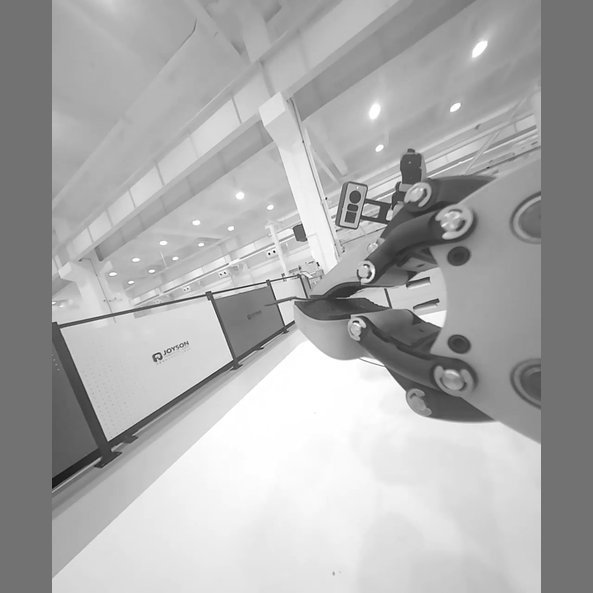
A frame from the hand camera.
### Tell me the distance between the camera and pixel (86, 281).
Approx. 4.52 m.

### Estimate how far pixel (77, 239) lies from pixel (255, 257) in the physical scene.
Approx. 3.77 m.

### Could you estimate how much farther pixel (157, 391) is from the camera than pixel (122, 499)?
Approx. 0.69 m.

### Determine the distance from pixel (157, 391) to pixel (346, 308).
Approx. 2.29 m.

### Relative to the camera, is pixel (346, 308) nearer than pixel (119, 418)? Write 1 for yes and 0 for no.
1

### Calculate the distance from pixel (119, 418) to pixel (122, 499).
Approx. 0.63 m.

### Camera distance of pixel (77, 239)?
Approx. 4.37 m.

